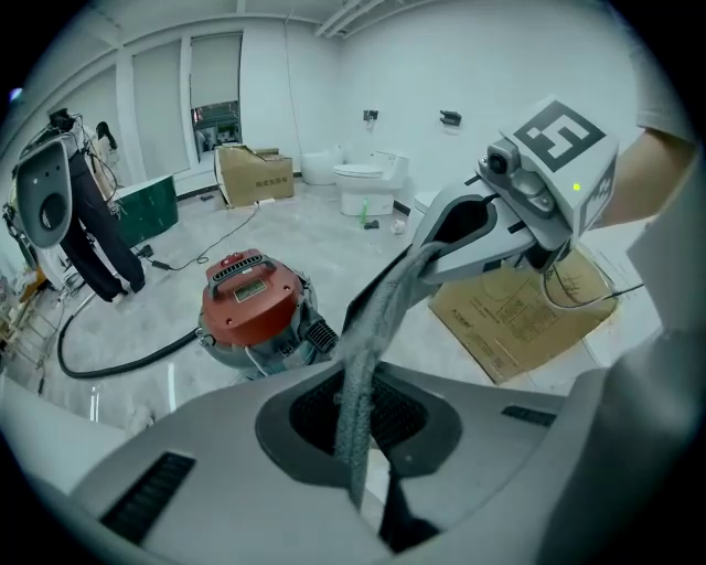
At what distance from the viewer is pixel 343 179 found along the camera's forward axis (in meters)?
1.322

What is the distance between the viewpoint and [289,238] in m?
1.214

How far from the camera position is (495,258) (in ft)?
0.324

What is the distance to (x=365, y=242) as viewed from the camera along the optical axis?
4.240ft

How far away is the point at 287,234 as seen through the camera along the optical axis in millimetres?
1256

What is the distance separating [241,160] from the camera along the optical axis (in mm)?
1290

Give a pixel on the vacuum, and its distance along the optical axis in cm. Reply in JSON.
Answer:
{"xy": [253, 309], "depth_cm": 27.1}

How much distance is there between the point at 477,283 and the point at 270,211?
1.795 meters

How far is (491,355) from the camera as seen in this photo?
588 millimetres

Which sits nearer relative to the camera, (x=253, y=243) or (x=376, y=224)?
(x=253, y=243)

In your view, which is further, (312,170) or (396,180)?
(312,170)

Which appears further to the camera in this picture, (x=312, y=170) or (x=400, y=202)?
(x=312, y=170)

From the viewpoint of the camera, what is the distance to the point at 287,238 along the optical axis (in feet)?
3.969

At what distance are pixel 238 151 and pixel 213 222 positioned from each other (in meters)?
0.759

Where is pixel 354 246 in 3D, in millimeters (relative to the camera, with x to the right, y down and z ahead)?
(23, -249, 1233)

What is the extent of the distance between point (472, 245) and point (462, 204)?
4.3 centimetres

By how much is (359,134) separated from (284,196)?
141.1 centimetres

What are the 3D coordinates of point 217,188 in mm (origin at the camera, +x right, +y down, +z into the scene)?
(-2153, -1478, 2055)
